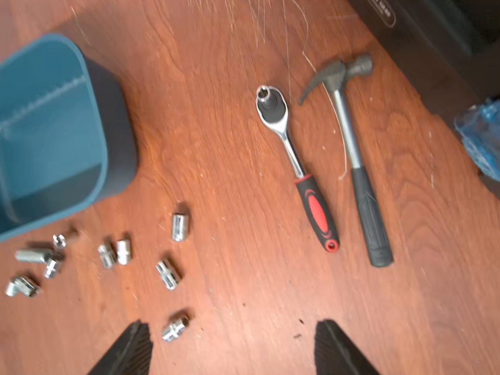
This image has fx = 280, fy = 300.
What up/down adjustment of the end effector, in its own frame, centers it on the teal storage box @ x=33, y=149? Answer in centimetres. Down: 3.7 centimetres
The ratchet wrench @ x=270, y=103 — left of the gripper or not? No
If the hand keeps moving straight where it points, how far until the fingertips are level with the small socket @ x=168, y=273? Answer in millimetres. About 161 millimetres
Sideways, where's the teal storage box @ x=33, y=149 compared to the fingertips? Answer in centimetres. Left: 26.5 centimetres
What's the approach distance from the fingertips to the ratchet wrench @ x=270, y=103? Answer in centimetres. About 18.5 centimetres
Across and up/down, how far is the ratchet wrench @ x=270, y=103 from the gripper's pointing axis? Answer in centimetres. Right: 2.7 centimetres, up: 3.7 centimetres
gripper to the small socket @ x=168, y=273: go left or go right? Left
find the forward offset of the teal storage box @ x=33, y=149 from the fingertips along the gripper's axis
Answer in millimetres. About 274 millimetres
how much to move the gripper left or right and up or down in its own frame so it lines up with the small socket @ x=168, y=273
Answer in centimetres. Left: 7.4 centimetres, down: 12.5 centimetres
